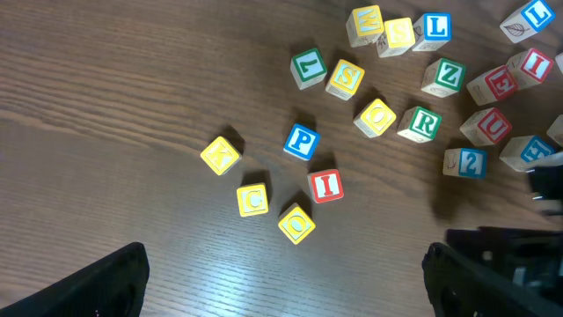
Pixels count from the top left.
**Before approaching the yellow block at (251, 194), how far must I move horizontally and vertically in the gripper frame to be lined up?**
0.033 metres to the left, 0.091 metres down

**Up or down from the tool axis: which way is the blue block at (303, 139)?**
down

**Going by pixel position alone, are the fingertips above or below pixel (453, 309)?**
above

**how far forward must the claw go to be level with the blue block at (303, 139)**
roughly 0.207 metres

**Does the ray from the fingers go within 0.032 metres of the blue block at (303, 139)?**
nope

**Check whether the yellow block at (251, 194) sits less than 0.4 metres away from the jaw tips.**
yep

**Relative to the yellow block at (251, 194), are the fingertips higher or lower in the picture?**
lower

